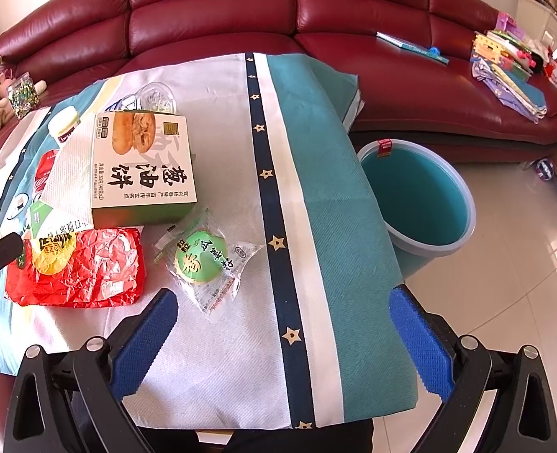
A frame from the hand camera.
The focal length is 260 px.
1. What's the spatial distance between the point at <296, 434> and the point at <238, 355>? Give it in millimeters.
91
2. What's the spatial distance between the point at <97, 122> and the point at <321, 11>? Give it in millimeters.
1059
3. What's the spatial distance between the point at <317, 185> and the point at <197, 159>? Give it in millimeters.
155
